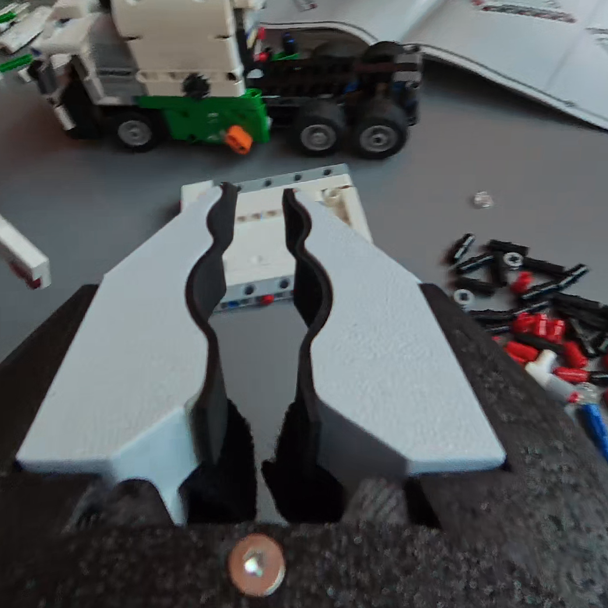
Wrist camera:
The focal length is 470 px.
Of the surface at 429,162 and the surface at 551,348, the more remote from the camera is the surface at 429,162.
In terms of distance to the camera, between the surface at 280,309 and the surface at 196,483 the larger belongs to the surface at 280,309.
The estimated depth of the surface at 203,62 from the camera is 21.1 cm.
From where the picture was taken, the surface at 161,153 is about 27.3 cm away.
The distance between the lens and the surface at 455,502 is 6.5 cm.
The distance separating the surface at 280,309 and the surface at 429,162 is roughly 11.7 cm.
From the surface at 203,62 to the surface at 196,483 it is 18.4 cm.
